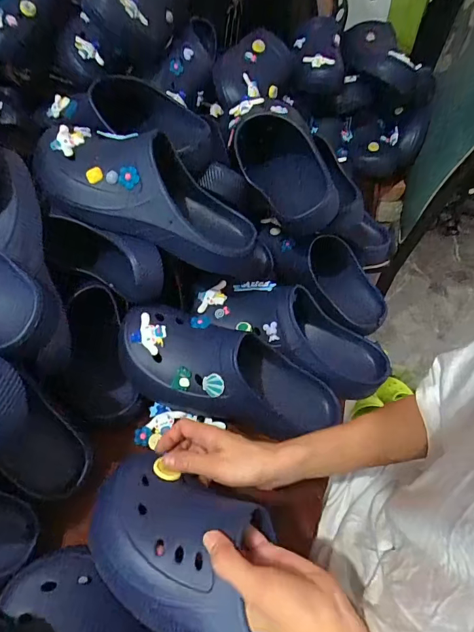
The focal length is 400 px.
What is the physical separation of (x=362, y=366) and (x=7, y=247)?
0.478 m

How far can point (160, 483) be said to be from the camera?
1.276 ft

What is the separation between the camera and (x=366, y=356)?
579 mm

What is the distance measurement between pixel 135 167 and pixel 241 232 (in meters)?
0.154

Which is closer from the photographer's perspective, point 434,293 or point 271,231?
point 271,231

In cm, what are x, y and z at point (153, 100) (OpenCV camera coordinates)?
(-11.5, -29.8, 54.9)

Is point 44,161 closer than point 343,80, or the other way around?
point 44,161

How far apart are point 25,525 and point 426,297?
156.7cm

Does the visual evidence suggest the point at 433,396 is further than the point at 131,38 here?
No

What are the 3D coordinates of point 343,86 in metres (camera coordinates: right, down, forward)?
(0.226, -0.487, 0.843)

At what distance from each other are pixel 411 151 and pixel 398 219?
0.560ft

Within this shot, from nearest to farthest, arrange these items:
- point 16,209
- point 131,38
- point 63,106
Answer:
point 16,209
point 63,106
point 131,38

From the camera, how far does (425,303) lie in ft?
5.150

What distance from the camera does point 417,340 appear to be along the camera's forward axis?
4.731 ft

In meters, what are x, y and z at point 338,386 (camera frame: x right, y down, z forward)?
(0.139, 0.098, 0.545)

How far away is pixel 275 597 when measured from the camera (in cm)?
28.4

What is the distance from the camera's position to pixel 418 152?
0.913 m

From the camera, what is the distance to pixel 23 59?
750mm

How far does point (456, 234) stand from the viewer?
184.9 cm

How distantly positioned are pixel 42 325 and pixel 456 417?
1.406 ft

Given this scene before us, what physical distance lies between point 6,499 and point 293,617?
31.4 centimetres

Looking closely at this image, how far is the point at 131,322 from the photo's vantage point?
502 millimetres

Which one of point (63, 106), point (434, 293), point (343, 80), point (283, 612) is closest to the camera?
point (283, 612)
